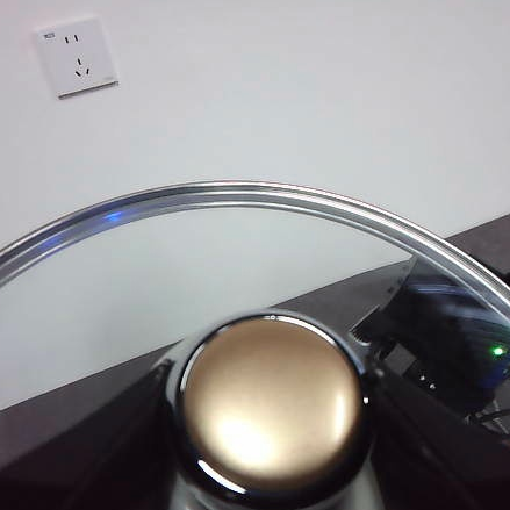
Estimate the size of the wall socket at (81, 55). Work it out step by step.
True span ≈ 8.9 cm
Edges: (43, 67), (108, 48)
Span in the image = √((108 - 43)² + (67 - 48)²) = 68 px
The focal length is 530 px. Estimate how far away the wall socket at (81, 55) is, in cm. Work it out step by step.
Depth = focal length · true span / span in the image = 530 · 8.9 / 68 = 69.4 cm
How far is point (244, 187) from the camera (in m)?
0.24
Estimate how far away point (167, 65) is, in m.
0.77
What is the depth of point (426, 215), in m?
1.11
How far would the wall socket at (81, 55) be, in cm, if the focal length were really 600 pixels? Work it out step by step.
Depth = focal length · true span / span in the image = 600 · 8.9 / 68 = 78.5 cm
